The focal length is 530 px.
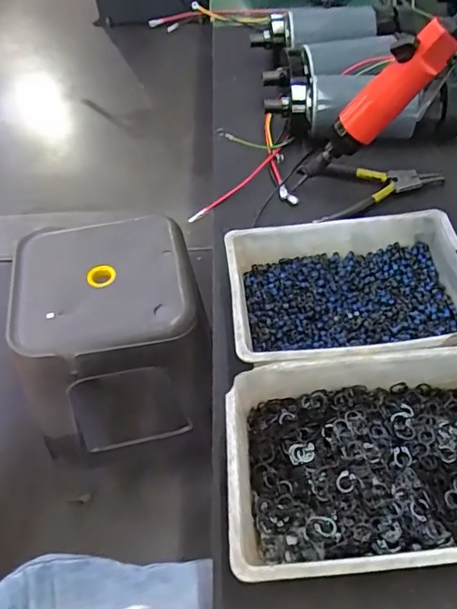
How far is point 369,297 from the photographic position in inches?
18.76

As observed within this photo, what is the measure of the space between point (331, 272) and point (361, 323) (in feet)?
0.201

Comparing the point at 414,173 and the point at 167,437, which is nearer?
the point at 414,173

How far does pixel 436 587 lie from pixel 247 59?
0.723 meters

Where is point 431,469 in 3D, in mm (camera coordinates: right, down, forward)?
(142, 115, 363)

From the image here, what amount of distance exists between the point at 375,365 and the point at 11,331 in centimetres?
63.0

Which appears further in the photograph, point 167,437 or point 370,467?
point 167,437

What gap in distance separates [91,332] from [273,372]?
51.9 centimetres

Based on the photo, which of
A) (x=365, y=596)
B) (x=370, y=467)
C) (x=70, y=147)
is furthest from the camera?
(x=70, y=147)

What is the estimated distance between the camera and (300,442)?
38.3 centimetres

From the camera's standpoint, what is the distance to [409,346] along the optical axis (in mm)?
394

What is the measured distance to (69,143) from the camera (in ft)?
7.490

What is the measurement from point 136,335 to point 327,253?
16.65 inches

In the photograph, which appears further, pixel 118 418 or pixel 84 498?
pixel 118 418

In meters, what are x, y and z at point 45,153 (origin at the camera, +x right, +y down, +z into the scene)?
(-0.792, -0.660, 2.326)

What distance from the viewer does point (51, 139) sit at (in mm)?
2294

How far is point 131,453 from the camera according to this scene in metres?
1.066

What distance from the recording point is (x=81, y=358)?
2.800 ft

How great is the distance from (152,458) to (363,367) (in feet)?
2.480

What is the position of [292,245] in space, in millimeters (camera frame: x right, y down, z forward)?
(61, -56, 497)

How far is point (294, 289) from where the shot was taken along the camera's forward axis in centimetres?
47.9

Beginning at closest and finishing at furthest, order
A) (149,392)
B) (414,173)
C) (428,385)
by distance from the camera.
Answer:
1. (428,385)
2. (414,173)
3. (149,392)

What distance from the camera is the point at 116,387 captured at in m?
1.398
